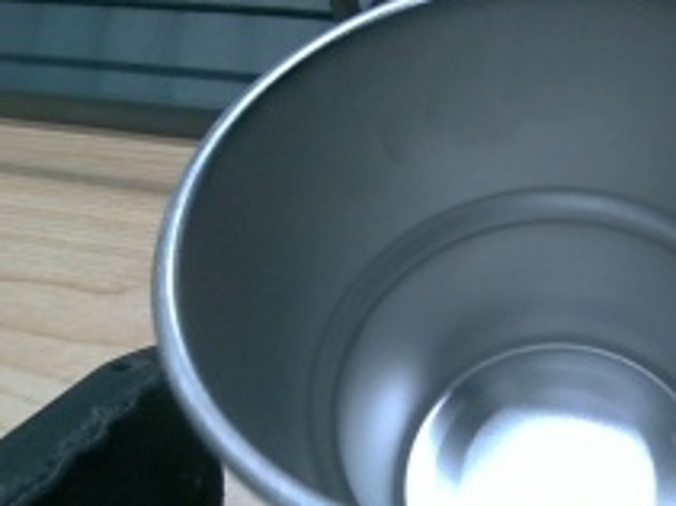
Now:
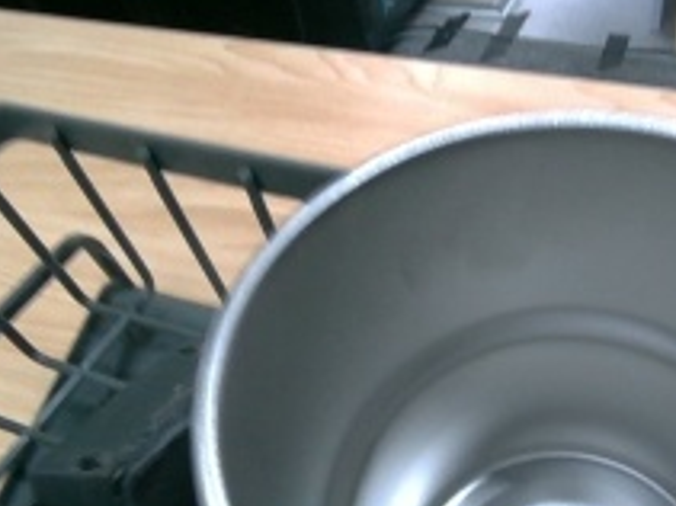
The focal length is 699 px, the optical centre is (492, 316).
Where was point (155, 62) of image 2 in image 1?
out of view
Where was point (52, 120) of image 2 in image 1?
out of view
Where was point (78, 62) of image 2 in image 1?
out of view
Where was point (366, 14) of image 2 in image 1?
out of view
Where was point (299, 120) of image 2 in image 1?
out of view
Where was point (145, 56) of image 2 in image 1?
out of view
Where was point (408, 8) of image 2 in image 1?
out of view
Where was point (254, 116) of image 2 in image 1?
out of view
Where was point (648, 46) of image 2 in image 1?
out of view
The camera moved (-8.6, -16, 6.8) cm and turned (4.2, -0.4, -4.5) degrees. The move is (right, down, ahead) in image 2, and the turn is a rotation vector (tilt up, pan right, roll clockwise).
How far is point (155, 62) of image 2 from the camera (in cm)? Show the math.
In image 1: out of view, so can't triangulate
Depth by eye ≈ 37.2 cm
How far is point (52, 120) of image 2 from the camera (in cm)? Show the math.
In image 1: out of view, so can't triangulate
Depth by eye ≈ 16.1 cm
